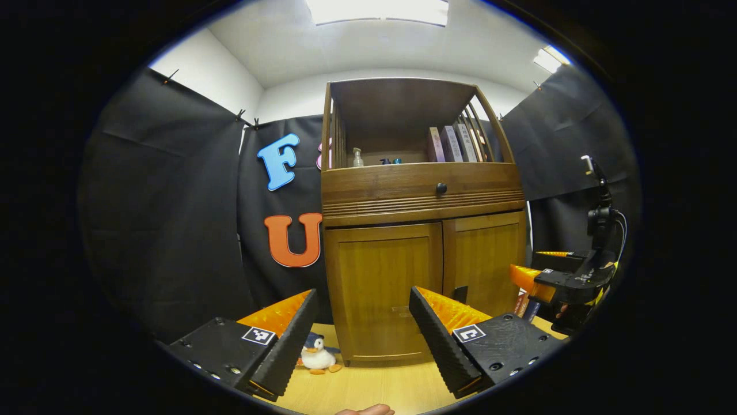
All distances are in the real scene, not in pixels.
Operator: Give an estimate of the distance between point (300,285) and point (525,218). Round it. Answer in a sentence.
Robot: From point (300,285) to point (525,218) it is 95 centimetres.
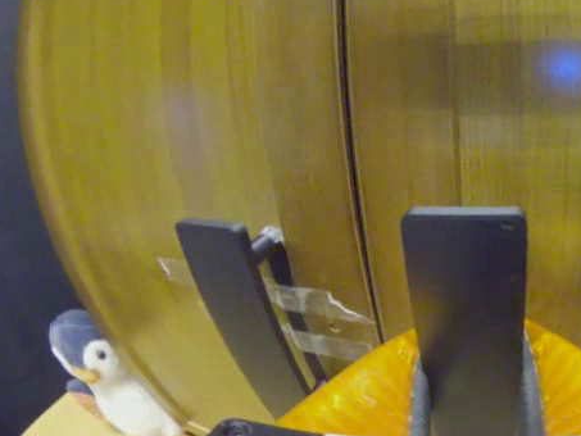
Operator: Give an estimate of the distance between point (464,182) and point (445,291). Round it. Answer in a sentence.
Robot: From point (464,182) to point (445,291) it is 4 centimetres.
